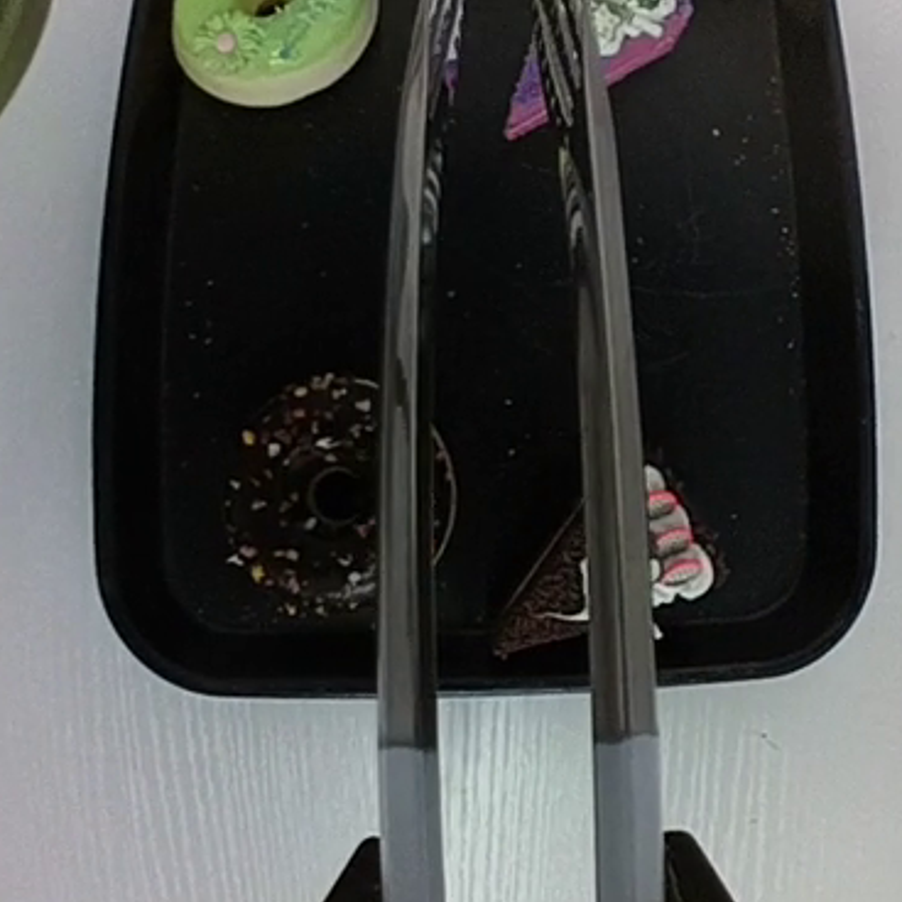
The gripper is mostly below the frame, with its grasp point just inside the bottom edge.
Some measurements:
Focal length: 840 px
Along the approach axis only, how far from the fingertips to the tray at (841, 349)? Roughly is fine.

About 19cm.

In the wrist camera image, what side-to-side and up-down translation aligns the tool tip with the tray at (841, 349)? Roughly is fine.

Right: 10cm, up: 0cm.

